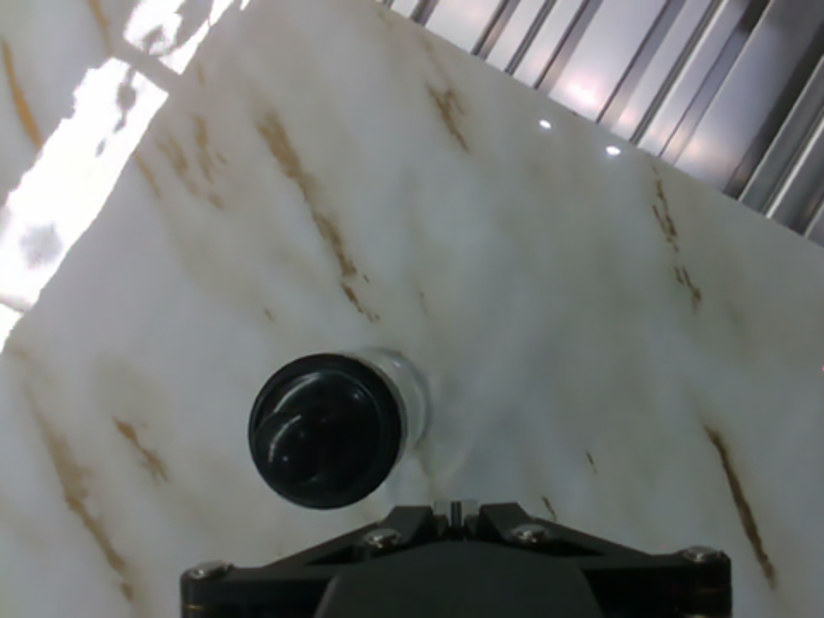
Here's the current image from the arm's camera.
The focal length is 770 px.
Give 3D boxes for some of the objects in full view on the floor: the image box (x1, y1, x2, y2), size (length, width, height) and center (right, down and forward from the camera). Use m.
- jar with black lid: [249, 348, 429, 510]; [0.061, 0.056, 0.148]; [-0.025, 0.048, 0.360] m

